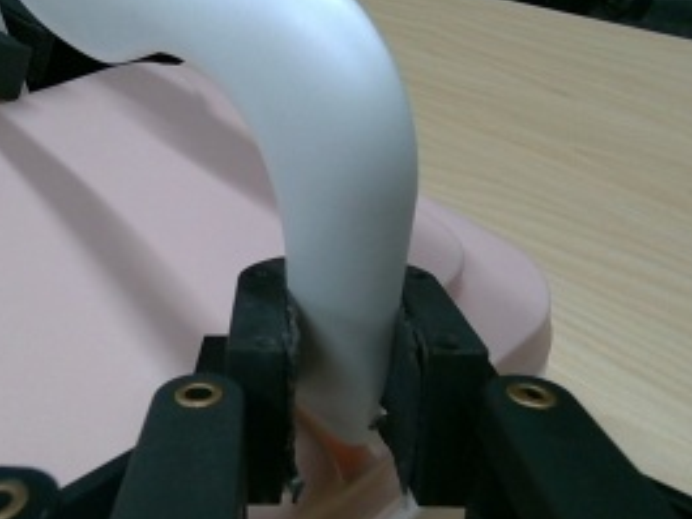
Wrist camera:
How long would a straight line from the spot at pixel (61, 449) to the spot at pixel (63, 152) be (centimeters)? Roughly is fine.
14 centimeters or so.
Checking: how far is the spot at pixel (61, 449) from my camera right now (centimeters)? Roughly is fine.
The camera is 9 centimeters from the spot at pixel (61, 449).
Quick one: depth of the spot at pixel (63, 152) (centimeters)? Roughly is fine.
Close to 20 centimeters.
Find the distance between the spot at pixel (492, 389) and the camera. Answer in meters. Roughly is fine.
Roughly 0.07 meters from the viewpoint.
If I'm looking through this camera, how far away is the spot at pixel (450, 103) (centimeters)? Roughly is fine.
About 46 centimeters from the camera.
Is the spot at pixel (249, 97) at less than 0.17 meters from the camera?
Yep.
